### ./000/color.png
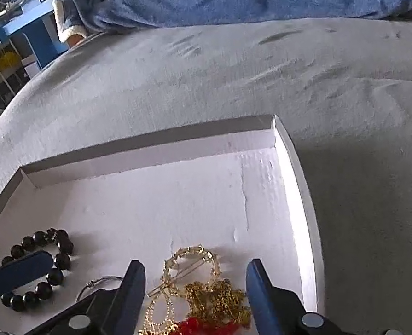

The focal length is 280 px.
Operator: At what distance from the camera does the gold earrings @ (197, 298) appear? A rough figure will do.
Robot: around 6 in
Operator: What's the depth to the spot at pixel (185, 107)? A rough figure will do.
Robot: around 14 in
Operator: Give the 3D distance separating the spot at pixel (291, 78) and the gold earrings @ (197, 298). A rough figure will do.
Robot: around 13 in
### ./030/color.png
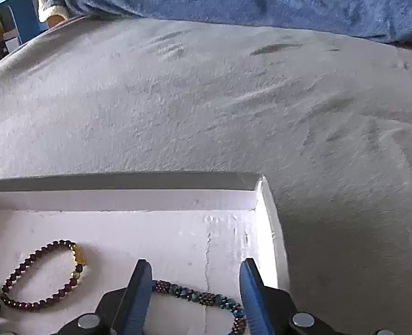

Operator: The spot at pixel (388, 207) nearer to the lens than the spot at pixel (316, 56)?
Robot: yes
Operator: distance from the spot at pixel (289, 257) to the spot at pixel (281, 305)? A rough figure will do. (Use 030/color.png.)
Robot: around 4 in
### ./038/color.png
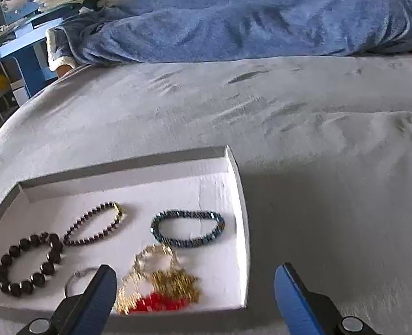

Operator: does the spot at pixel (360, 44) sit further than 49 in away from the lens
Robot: no
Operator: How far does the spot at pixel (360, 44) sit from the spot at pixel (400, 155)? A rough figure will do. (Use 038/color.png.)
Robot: around 23 in
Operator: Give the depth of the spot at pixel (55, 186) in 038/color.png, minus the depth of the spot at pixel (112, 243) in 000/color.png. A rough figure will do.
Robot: 5 in
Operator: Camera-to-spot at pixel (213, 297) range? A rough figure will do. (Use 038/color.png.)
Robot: around 8 in
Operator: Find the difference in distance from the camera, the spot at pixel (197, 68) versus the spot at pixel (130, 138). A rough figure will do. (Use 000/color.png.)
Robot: around 8 in
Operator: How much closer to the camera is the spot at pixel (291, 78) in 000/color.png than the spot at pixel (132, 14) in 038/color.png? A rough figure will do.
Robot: 29 in
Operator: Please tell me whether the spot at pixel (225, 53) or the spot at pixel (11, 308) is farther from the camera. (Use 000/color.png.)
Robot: the spot at pixel (225, 53)
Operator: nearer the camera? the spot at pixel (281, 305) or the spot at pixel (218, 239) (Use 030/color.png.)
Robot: the spot at pixel (281, 305)
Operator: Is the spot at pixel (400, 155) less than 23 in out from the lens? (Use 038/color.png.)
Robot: yes
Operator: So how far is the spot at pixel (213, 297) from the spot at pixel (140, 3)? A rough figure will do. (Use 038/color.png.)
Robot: around 51 in
